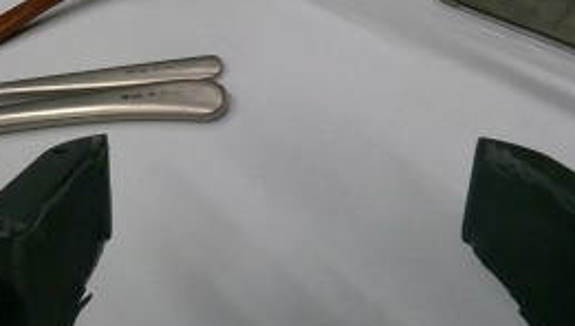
Tell me how much more distant pixel (186,241) is than pixel (73,258).
2.8 in
How distant is pixel (175,84) from pixel (175,313)?
3.4 in
How far is pixel (175,313) from where the picture was taken?
5.3 in
For the log: distance between pixel (245,265) and pixel (111,47)?
4.7 in
Which is closer to the camera if you compare pixel (245,265) and pixel (175,84)?
pixel (245,265)
Measure the straight-line distance from pixel (219,16) to pixel (186,241).
4.3 in
